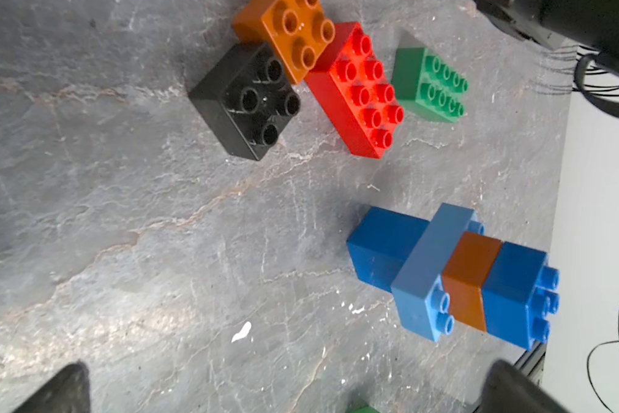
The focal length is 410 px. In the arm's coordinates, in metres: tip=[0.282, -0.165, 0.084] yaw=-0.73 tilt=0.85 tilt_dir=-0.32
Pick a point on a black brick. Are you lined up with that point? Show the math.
Black brick: at (247, 100)
Where the gripper would land if lowered vertically: (129, 272)
Gap right in the image ≈ 0.039 m
Gap up in the image ≈ 0.057 m
Image right, in the arm's axes = (cos(yaw), sin(yaw)) = (cos(-0.73), sin(-0.73)) = (0.745, -0.667)
Image up, in the arm's axes = (-sin(yaw), cos(yaw)) = (0.667, 0.745)
Move = gap right × image right + gap up × image up = 0.039 × (0.745, -0.667) + 0.057 × (0.667, 0.745) = (0.067, 0.016) m
New position = tip + move = (0.282, -0.165) + (0.067, 0.016) = (0.349, -0.149) m
Distance to move = √(0.067² + 0.016²) = 0.069 m
Lined up (within 0.02 m)? 0.069 ≥ 0.02, so no
